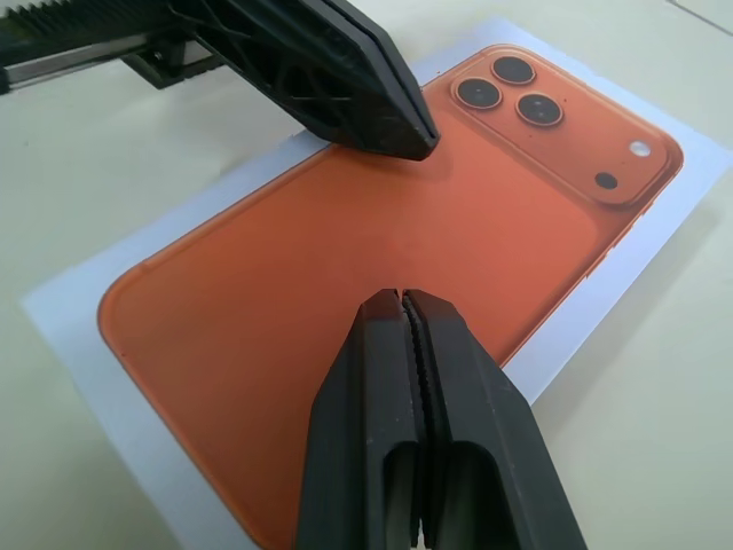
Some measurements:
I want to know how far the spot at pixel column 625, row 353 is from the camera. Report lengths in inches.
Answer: Somewhere near 5.1 in.
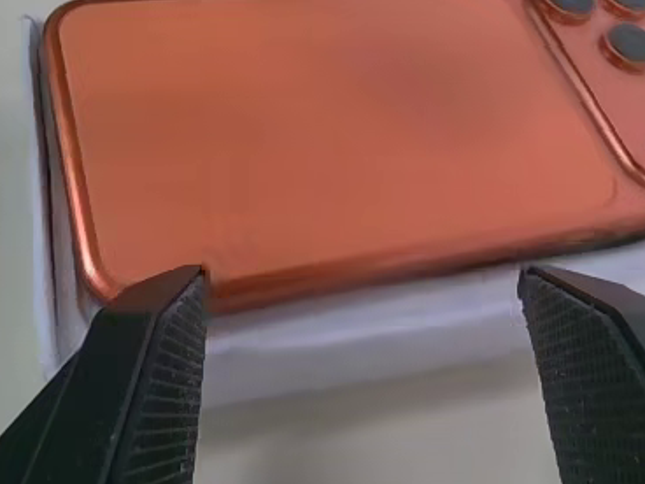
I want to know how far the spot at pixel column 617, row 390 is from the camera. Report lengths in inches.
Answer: Somewhere near 2.8 in.
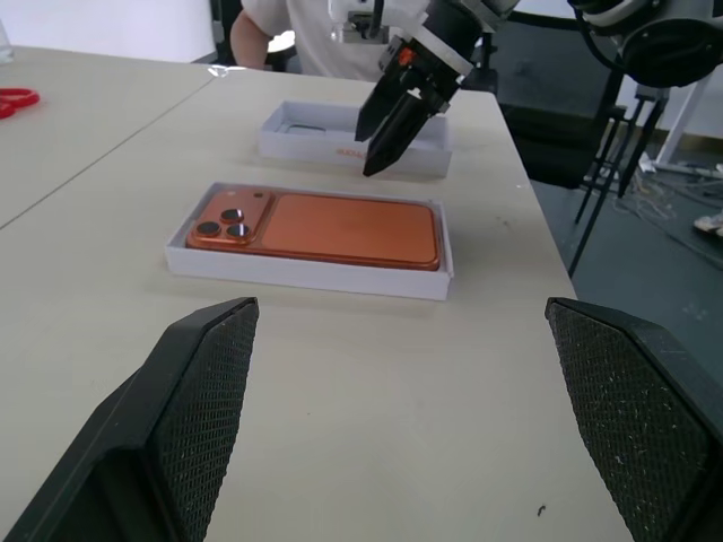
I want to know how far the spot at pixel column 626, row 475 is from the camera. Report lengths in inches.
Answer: Somewhere near 2.9 in.
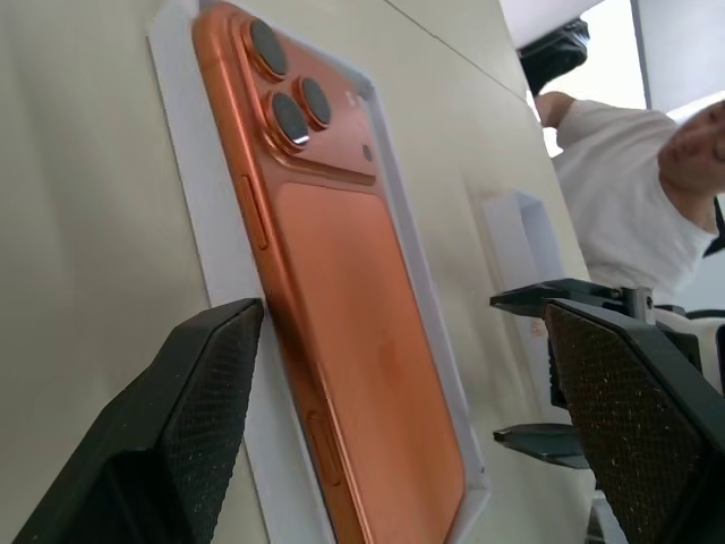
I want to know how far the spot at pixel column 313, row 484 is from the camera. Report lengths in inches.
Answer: Somewhere near 4.9 in.
